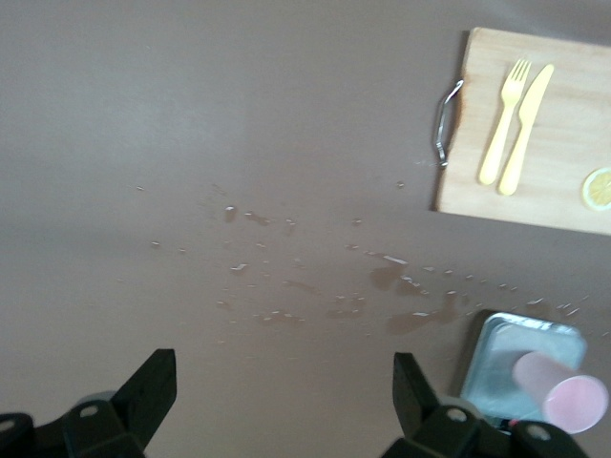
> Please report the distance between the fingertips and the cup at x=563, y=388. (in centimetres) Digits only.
44.3
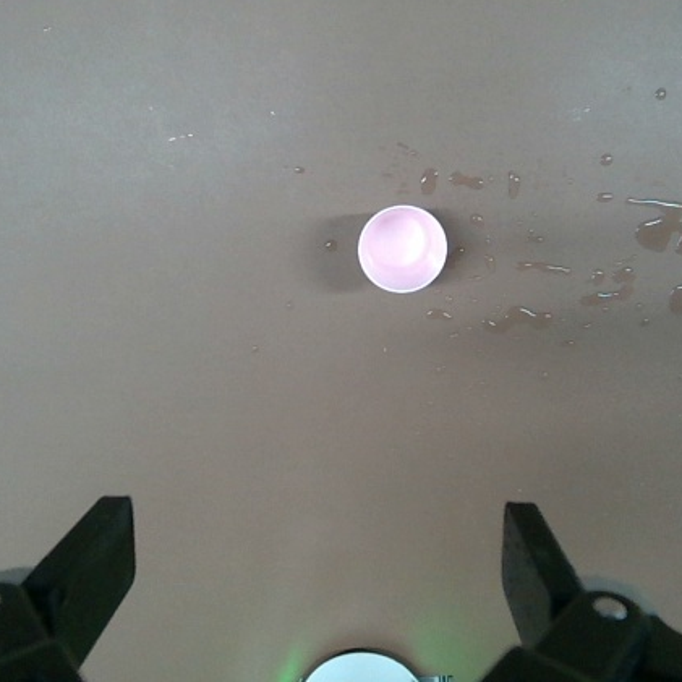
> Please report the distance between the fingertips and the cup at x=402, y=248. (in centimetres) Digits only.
44.4
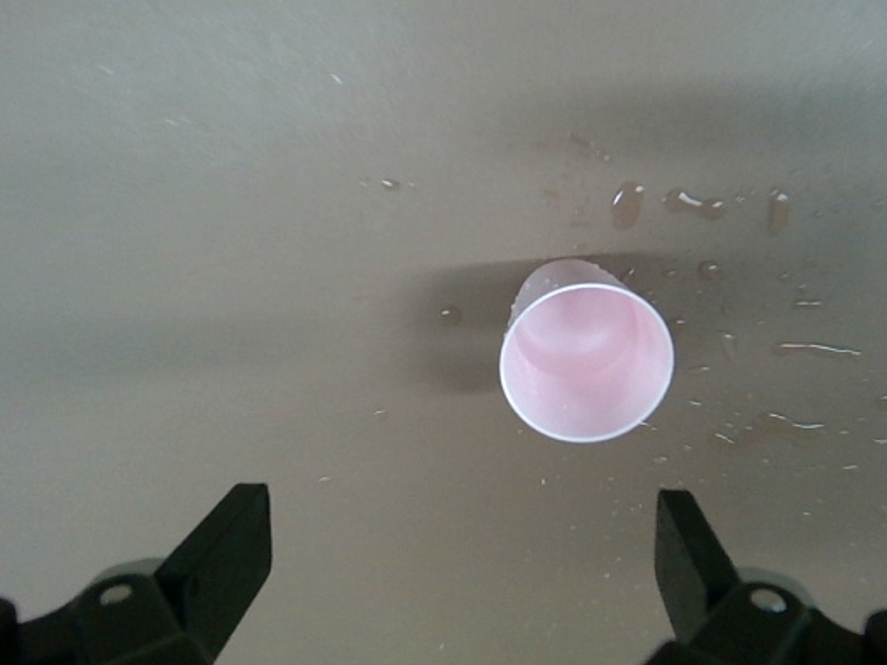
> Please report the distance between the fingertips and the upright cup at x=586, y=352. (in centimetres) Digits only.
21.6
